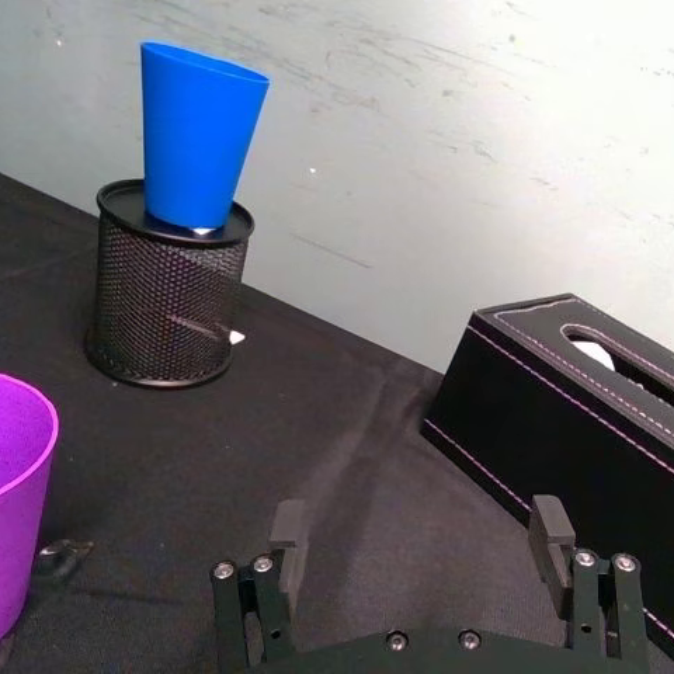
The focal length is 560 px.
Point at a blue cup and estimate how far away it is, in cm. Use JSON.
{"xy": [202, 101], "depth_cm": 25.8}
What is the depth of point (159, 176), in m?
0.28
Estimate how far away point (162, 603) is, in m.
0.22
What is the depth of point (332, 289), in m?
0.75
